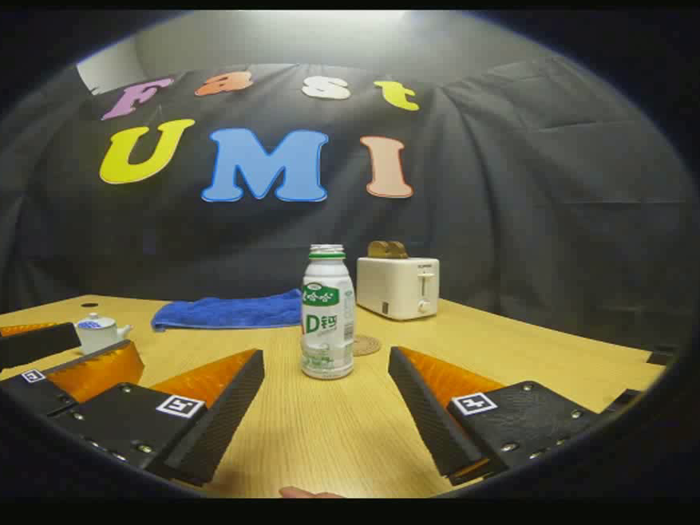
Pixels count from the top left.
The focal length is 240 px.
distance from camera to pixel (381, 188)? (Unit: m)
0.718 m from the camera.
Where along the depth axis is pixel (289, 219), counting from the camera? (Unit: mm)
Around 642 mm.
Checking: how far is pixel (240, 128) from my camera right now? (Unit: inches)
Roughly 22.1 in from the viewpoint.
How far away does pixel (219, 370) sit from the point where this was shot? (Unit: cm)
I'd say 10.1 cm.
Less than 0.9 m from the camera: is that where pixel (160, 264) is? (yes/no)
yes
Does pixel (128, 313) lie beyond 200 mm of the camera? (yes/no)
yes
